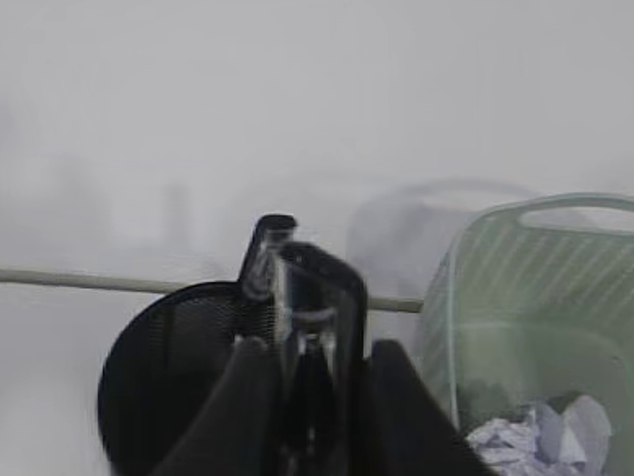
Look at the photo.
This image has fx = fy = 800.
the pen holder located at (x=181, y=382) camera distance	368 mm.
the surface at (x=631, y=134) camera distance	499 mm.
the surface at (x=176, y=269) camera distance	407 mm.
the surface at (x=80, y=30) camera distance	465 mm.
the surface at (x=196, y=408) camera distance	367 mm.
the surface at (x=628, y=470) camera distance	392 mm.
